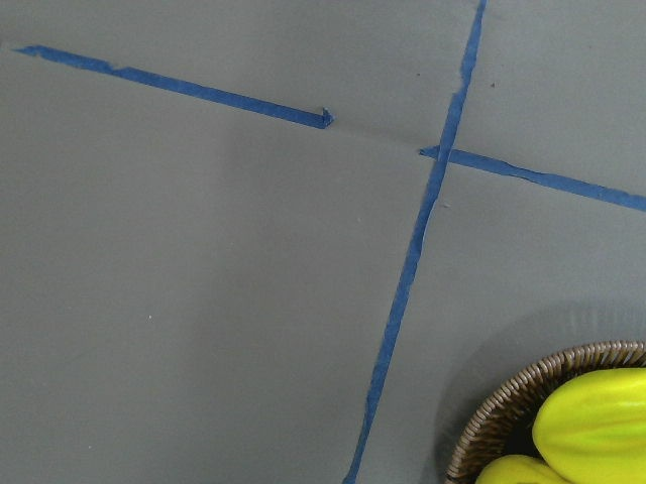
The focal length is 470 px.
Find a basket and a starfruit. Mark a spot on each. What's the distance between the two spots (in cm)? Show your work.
Basket: pixel (506, 415), depth ≈ 31.3 cm
Starfruit: pixel (588, 433), depth ≈ 26.8 cm
Offset across the image ≈ 3.1 cm
Depth offset = 31.3 - 26.8 = 4.5 cm
Distance = √(offset across the image² + depth offset²) = √(3.1² + 4.5²) = 5.5 cm
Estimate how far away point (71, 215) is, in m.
0.372
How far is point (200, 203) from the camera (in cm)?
36.3
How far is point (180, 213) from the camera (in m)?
0.364
